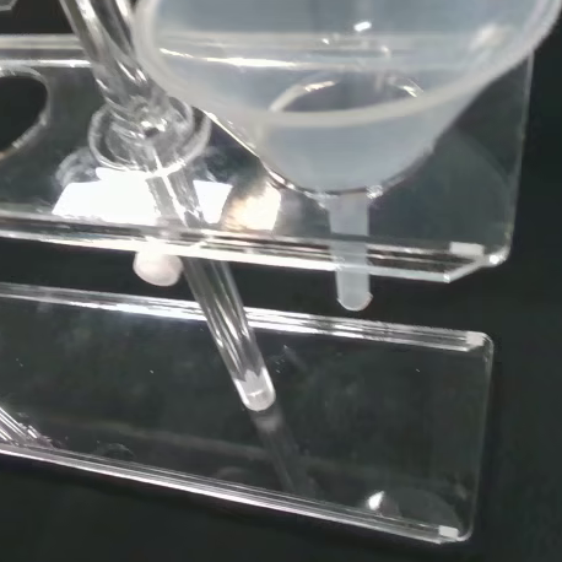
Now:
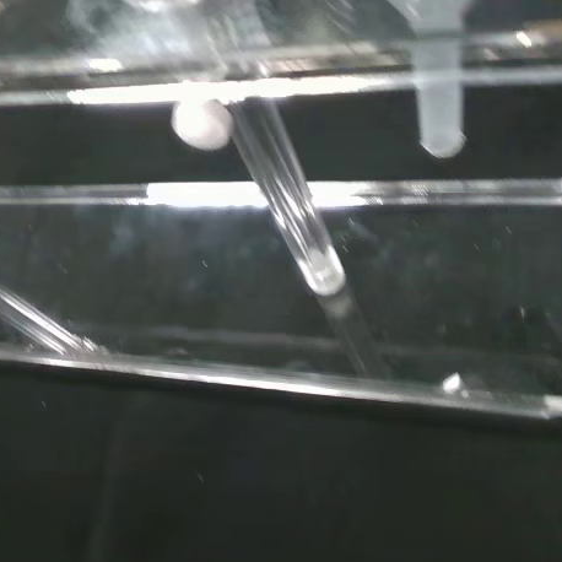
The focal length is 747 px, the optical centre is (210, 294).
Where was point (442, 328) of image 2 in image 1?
[356, 451]
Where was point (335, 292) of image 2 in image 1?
[265, 409]
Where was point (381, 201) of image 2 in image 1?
[312, 331]
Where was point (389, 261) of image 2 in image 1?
[316, 386]
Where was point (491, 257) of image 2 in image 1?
[403, 391]
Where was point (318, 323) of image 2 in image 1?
[249, 433]
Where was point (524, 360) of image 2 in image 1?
[424, 487]
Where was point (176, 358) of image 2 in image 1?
[115, 457]
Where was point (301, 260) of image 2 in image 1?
[236, 379]
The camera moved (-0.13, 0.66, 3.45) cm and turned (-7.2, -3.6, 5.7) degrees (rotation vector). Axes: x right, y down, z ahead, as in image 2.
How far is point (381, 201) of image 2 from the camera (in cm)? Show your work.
Match in image 1: (312, 331)
Lens distortion: small
With the camera's turn undone = (312, 331) rotated by (7.2, 3.6, -5.7) degrees = (359, 224)
Parallax in y = 224 - 201 = 23 px
Pixels from centre = 224 - 294 = -70 px
Depth = (focal length · move down - pixels from centre · move ahead) / parallax = (747 · 0.66 - (-70) · 3.45) / 23 = (493.02 - (-241.5)) / 23 = 734.52 / 23 = 31.9 cm
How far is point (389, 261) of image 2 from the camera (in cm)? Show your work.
Match in image 1: (316, 386)
Lens distortion: small
With the camera's turn undone = (316, 386) rotated by (7.2, 3.6, -5.7) degrees = (368, 279)
Parallax in x = 368 - 389 = -21 px
Pixels from centre = 368 - 210 = 158 px
Depth = (focal length · move right - pixels from centre · move ahead) / parallax = (747 · (-0.13) - 158 · 3.45) / (-21) = (-97.11 - 545.1) / (-21) = -642.21 / (-21) = 30.6 cm
